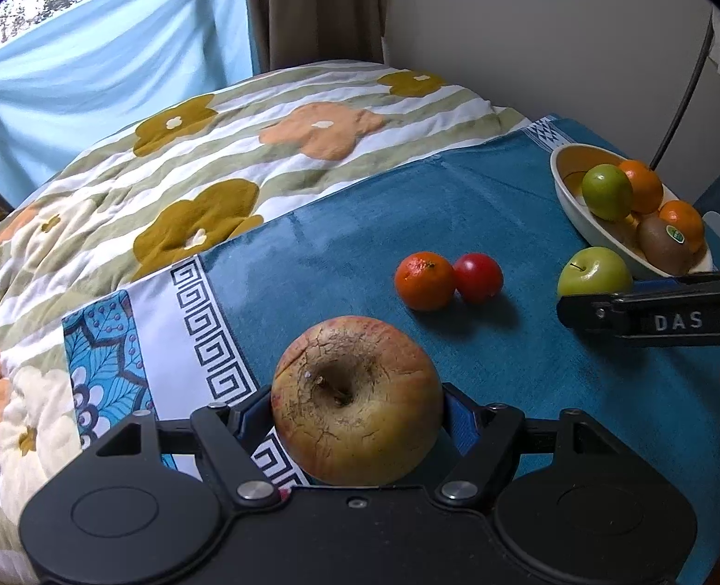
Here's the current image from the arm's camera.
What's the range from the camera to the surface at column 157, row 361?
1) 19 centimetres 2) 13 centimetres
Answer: 1
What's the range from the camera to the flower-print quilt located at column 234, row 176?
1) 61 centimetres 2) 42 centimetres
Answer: 1
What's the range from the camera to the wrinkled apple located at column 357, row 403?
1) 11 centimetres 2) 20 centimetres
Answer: 1
